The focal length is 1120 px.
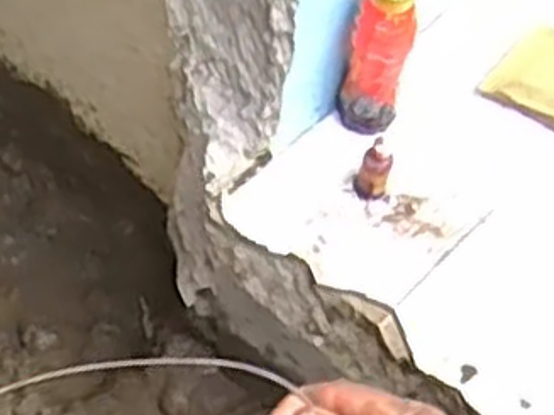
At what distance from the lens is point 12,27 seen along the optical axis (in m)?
1.508

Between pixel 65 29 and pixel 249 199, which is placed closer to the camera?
pixel 249 199

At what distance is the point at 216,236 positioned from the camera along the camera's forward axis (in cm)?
115.5

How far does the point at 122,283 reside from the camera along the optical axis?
5.410 feet

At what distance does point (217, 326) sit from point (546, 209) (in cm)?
44.4

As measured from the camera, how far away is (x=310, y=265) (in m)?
1.081

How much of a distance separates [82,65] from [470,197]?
1.822 feet

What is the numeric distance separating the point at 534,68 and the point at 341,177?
244 mm

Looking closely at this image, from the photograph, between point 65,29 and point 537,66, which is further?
point 65,29

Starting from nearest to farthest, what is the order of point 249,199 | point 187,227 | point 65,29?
point 249,199 < point 187,227 < point 65,29

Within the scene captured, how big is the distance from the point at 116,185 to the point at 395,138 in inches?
24.07

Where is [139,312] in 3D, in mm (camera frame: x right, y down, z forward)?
(-202, 155, 1637)

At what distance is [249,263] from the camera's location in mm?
1151

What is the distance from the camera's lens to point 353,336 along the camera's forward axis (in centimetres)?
109.4

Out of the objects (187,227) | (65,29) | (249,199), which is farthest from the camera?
(65,29)

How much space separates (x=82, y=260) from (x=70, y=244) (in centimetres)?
3.7

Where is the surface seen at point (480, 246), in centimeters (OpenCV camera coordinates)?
(20.6, 4.0, 113.4)

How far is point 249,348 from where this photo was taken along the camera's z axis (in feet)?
4.473

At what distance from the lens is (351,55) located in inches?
43.23

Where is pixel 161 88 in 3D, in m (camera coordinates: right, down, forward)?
(-0.134, -0.136, 1.318)

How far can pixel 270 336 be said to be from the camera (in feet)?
4.168

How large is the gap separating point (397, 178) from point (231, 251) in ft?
0.610
